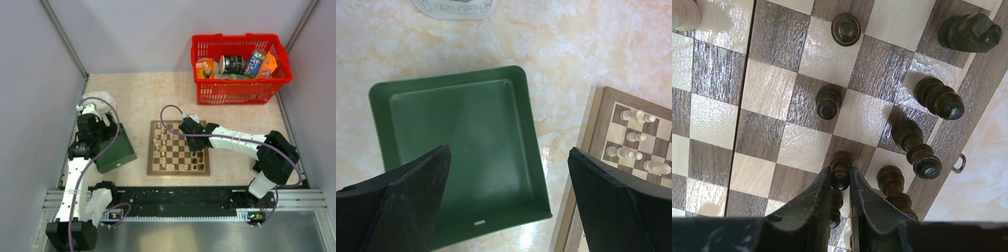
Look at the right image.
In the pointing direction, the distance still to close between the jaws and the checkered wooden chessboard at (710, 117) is 0.025 meters.
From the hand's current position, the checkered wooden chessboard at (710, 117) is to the left.
